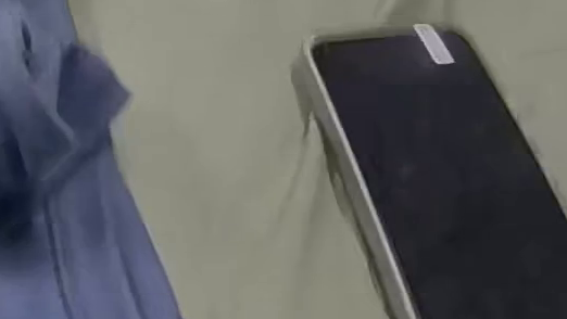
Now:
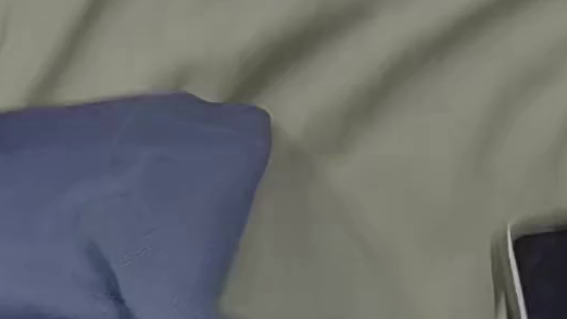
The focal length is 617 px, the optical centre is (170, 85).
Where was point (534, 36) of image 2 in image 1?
out of view
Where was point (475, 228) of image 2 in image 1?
[271, 48]
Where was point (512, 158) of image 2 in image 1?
out of view
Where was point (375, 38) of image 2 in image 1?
out of view
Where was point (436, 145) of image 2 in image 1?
out of view
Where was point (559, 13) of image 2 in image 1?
out of view
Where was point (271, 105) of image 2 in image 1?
out of view
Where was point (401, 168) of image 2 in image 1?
out of view
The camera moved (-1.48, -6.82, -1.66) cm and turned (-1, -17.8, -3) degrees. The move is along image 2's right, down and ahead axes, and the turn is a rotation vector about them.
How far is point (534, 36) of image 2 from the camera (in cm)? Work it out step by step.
In image 1: out of view, so can't triangulate
Depth by eye ≈ 25.8 cm
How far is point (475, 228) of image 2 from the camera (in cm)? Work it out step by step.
In image 1: (271, 48)
Lens distortion: too large to triangulate
Depth by eye ≈ 21.0 cm
